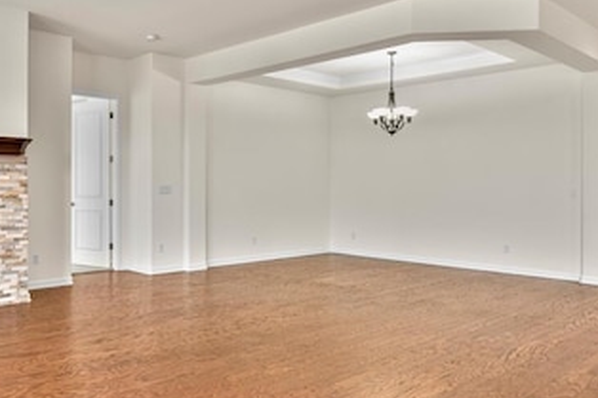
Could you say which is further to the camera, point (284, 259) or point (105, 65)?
point (284, 259)

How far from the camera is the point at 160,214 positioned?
7.63 metres

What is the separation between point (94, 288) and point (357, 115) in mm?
5424

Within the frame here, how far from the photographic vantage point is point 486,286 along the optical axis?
7.43m

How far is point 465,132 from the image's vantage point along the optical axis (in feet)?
29.7

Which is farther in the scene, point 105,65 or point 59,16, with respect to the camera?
point 105,65

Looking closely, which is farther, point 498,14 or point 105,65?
point 105,65

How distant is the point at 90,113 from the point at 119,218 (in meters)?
1.50

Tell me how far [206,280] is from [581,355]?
13.0ft

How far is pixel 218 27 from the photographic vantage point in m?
6.26

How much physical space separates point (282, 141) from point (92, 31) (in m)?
4.07

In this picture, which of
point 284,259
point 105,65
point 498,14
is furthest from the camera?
point 284,259

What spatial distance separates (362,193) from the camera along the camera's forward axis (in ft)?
33.1

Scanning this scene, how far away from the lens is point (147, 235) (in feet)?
24.8

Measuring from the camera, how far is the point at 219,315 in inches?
212

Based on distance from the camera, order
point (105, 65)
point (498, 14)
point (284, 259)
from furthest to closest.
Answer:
1. point (284, 259)
2. point (105, 65)
3. point (498, 14)

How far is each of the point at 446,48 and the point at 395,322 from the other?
167 inches

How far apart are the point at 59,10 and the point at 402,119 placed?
15.7 feet

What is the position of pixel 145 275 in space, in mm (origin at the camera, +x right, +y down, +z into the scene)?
(-1961, 970, 7425)

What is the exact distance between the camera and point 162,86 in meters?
7.51

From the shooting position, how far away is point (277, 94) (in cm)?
948

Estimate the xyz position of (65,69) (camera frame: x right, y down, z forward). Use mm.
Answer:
(-2602, -1450, 6321)

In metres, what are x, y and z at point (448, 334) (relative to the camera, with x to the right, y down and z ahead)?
(1.12, 1.06, 5.05)
